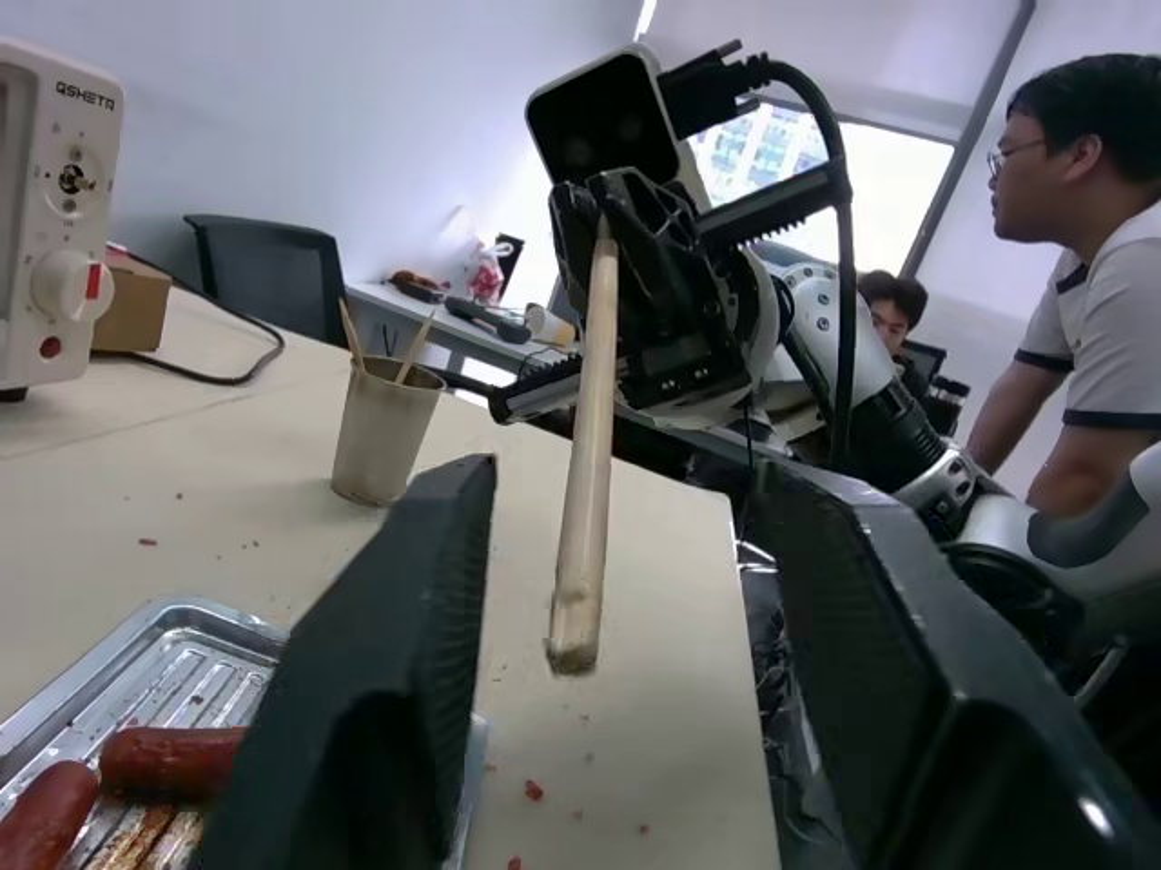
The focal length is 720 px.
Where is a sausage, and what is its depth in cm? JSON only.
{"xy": [155, 765], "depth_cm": 21.2}
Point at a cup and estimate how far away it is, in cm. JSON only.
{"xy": [385, 415], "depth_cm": 44.8}
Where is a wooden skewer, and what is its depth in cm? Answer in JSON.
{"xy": [574, 629], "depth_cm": 7.0}
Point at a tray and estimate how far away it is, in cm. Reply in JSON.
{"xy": [187, 662], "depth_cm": 26.7}
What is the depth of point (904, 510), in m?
0.078
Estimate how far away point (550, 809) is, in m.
0.266
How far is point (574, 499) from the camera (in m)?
0.090
